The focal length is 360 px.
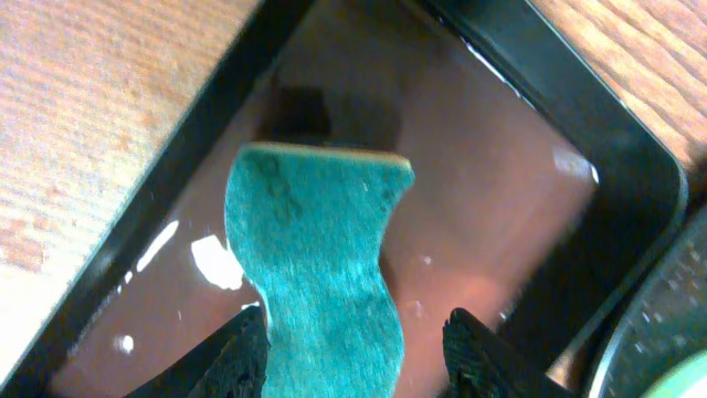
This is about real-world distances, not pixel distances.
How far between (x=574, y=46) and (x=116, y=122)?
21.1 cm

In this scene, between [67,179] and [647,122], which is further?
[647,122]

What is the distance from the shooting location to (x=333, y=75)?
0.156 m

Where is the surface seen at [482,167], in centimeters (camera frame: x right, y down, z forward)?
(6.3, -1.6, 17.8)

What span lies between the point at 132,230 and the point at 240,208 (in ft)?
0.226

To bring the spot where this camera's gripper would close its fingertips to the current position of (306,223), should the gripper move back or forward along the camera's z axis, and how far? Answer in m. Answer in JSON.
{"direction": "forward", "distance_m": 0.029}

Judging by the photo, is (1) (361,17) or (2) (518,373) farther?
(1) (361,17)

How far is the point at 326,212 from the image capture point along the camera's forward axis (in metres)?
0.125

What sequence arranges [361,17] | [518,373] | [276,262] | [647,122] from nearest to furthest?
[518,373] → [276,262] → [361,17] → [647,122]

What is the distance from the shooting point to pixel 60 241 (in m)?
0.151

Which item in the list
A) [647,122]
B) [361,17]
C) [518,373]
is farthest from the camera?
[647,122]

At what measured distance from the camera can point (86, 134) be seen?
144mm

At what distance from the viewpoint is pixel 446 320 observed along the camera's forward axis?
0.200 metres

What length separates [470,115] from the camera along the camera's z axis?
171 millimetres

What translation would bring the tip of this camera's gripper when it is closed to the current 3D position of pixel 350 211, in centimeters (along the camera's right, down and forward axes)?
(-0.1, -3.0, 3.1)

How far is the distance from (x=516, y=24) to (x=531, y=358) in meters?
0.158

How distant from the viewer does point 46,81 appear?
137mm

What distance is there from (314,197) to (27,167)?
0.396 feet

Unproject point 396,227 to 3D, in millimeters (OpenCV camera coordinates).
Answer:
(20, 13, 177)

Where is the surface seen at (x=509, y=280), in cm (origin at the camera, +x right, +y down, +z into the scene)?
(8.4, 4.4, 19.6)

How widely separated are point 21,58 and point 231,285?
12.1 cm

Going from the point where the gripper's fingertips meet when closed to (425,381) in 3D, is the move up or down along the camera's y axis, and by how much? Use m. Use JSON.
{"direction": "down", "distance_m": 0.069}

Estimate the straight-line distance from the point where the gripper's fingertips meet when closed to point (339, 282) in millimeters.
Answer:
36

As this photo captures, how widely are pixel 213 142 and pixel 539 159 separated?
0.158 metres

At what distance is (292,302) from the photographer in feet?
0.427

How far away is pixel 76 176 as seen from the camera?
0.482 feet

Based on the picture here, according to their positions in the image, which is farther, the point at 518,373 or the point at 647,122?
the point at 647,122
